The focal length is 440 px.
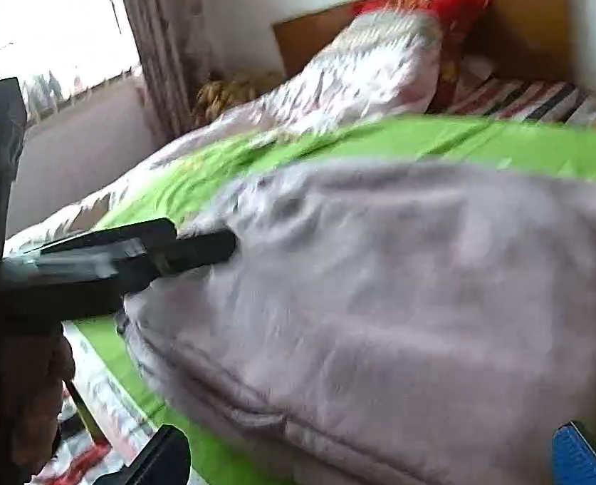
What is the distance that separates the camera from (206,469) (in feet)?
0.679

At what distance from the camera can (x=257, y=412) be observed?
0.568ft

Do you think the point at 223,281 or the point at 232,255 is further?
the point at 223,281

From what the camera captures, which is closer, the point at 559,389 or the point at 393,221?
the point at 559,389

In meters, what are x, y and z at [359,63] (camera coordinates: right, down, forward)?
(0.188, -0.620, 1.430)

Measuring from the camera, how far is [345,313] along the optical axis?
0.202 meters

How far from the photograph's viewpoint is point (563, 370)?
5.56 inches

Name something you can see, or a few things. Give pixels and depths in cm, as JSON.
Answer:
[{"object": "pants", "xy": [405, 319], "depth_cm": 19.0}]

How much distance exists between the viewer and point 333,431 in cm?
15.0

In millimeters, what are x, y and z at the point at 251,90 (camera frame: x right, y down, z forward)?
(-257, -777, 2171)

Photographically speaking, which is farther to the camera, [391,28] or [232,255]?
[391,28]

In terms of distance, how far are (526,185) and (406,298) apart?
0.121 metres

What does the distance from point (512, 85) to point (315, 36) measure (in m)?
1.029

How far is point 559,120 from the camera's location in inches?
43.81

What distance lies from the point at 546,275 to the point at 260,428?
0.147 metres

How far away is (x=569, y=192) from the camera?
0.781 ft

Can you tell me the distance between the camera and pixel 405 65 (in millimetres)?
1240

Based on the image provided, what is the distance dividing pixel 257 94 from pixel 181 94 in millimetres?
436
